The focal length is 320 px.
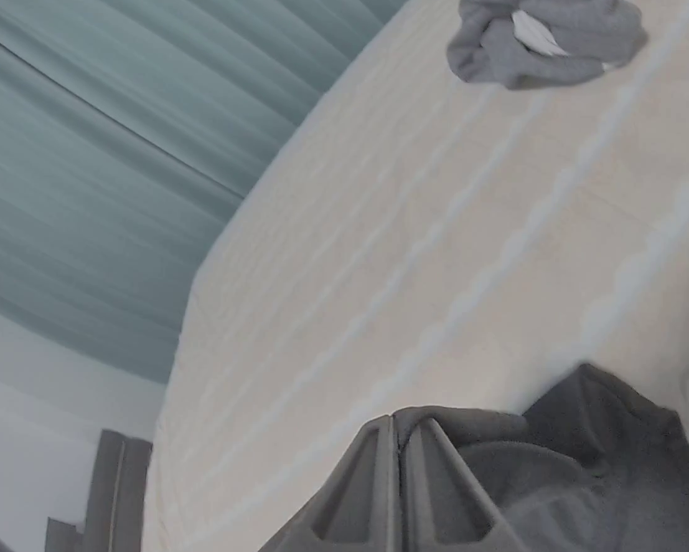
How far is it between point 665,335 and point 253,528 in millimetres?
388

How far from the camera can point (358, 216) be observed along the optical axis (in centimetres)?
38.2

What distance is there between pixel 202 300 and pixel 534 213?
1.025 meters

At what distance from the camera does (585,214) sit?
6.17 inches

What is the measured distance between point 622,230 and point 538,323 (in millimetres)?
71

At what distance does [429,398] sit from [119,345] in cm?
254.6

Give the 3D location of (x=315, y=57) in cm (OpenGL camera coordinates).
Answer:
(-14.0, 88.0, -114.6)

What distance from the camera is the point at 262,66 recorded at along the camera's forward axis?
3.751ft

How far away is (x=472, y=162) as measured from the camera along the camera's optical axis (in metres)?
0.257

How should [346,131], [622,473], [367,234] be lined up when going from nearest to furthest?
[622,473] < [367,234] < [346,131]

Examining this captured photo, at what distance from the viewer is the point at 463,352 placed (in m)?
0.193

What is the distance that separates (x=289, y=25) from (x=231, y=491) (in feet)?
4.696

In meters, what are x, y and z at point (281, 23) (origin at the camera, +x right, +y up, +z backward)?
(-0.280, 0.979, -1.053)

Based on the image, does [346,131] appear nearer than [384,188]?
No

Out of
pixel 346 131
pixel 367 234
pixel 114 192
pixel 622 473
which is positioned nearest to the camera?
pixel 622 473

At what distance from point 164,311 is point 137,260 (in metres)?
0.398

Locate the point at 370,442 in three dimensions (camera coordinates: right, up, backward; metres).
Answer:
(0.006, -0.043, -0.079)

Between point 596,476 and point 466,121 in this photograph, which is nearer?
point 596,476

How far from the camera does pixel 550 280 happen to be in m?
0.163

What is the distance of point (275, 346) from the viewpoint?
41.3 centimetres

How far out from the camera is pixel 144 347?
2121 mm

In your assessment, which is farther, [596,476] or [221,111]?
[221,111]

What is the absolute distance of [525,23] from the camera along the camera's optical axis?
205mm
